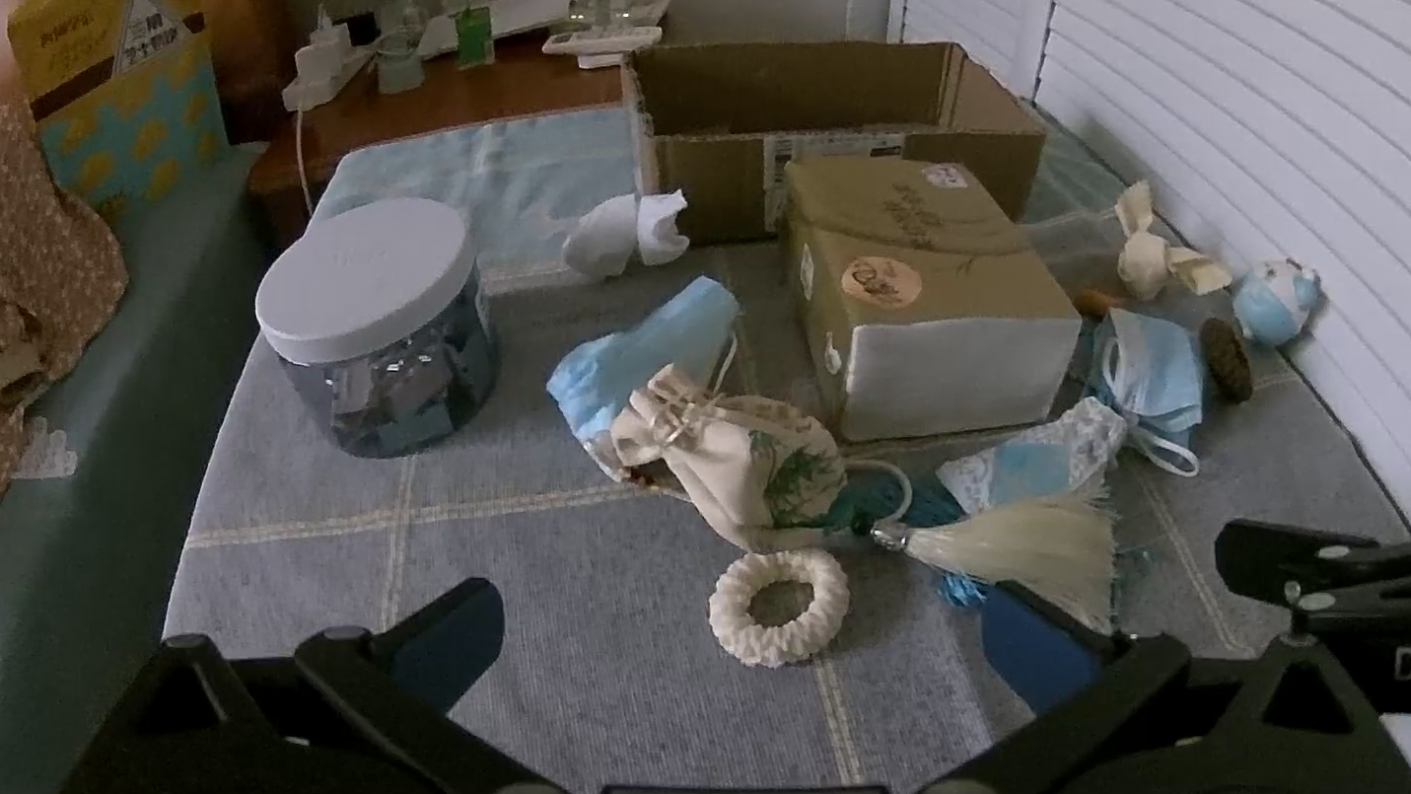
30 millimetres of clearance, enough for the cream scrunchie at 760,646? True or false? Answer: False
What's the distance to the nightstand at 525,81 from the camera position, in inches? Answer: Approx. 28.6 inches
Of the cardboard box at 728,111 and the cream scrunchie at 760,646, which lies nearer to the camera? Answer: The cream scrunchie
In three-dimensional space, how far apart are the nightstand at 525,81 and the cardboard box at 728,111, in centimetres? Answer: Approx. 38.6 centimetres
